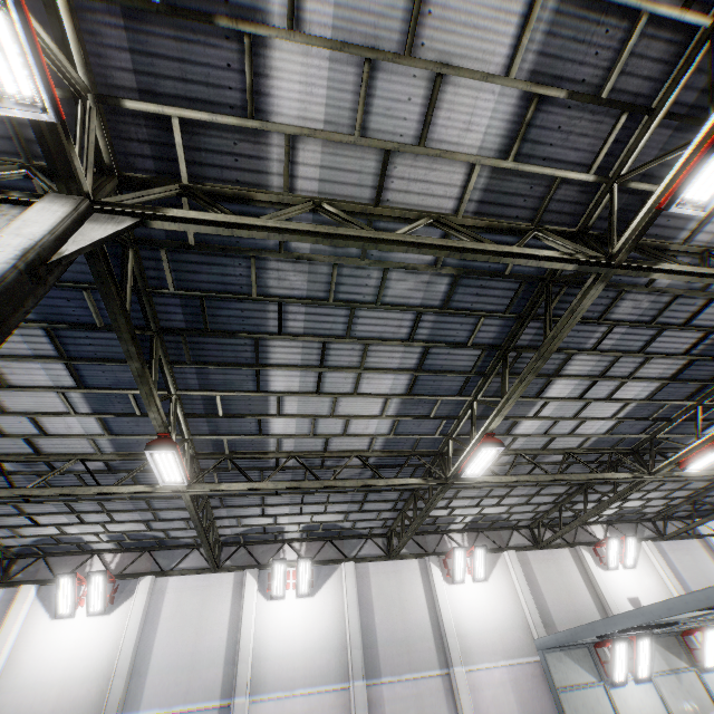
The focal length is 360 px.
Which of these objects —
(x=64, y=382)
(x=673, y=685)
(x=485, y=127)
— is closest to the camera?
(x=485, y=127)

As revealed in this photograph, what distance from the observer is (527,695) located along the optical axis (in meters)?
13.6

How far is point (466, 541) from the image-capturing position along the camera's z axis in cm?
1741

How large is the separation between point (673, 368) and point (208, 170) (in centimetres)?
1228

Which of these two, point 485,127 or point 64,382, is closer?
point 485,127

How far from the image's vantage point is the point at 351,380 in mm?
8805

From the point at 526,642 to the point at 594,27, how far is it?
1949 centimetres

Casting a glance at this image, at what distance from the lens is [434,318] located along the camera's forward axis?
301 inches

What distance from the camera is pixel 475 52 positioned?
452 centimetres

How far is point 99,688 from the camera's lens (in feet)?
39.1

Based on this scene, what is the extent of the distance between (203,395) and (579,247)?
8.34 m

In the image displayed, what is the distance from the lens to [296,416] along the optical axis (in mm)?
9484

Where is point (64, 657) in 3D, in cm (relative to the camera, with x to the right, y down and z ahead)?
(-1009, 1036, 1230)

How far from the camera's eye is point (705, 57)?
481 cm

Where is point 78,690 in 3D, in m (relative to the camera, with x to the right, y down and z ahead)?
(-9.22, 11.03, 11.83)

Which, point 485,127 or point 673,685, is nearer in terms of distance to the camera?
point 485,127

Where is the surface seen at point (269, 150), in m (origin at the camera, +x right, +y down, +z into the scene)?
(-1.24, -2.92, 5.04)

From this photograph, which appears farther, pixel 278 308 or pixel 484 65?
pixel 278 308

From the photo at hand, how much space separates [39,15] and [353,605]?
1779 centimetres

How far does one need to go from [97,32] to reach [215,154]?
159 centimetres

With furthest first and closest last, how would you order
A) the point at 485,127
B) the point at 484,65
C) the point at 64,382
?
the point at 64,382 > the point at 485,127 > the point at 484,65

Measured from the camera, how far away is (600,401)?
34.6 ft

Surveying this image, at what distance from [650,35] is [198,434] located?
449 inches
